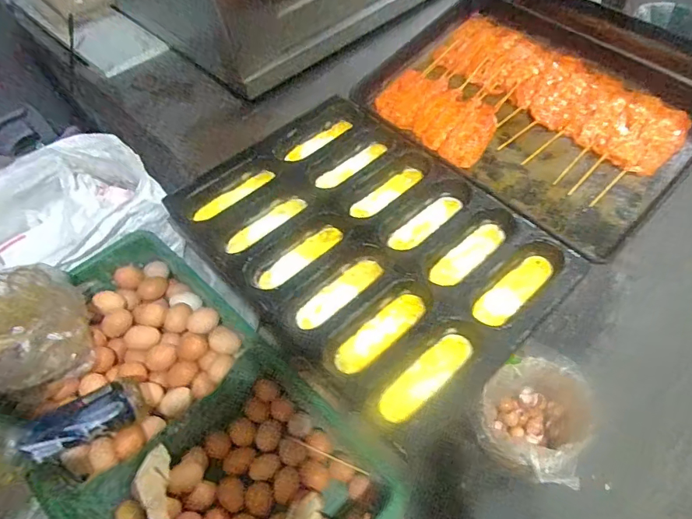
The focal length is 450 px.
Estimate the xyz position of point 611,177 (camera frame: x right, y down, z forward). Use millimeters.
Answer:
(474, -146, 752)

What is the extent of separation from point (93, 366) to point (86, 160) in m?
0.53

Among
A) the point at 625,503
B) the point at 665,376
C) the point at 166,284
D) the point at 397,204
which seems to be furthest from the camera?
the point at 665,376

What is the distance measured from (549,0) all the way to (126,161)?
3.422 feet

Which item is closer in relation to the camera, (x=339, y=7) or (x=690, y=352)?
(x=339, y=7)

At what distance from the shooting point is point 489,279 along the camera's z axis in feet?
2.19

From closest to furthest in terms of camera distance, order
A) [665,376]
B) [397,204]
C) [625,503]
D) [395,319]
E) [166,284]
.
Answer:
[395,319] → [397,204] → [166,284] → [625,503] → [665,376]

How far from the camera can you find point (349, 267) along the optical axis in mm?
721

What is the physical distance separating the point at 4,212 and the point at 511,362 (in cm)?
113.7

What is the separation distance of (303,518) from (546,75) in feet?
3.03

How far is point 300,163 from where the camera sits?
0.89 m

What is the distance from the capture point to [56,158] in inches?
39.81

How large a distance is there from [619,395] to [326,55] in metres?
1.26

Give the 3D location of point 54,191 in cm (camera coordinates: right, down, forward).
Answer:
(-60.9, -13.9, 104.5)

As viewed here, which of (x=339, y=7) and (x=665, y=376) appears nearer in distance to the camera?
(x=339, y=7)

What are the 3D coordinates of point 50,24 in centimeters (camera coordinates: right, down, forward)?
(-79.1, -63.4, 137.4)

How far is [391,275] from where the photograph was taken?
26.37 inches

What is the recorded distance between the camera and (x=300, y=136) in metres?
0.91

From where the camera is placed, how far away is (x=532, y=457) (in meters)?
0.94

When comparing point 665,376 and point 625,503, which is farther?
point 665,376

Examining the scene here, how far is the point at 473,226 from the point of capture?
74.3cm

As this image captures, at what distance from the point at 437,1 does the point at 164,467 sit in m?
1.27

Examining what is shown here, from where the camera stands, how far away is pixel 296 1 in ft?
3.40
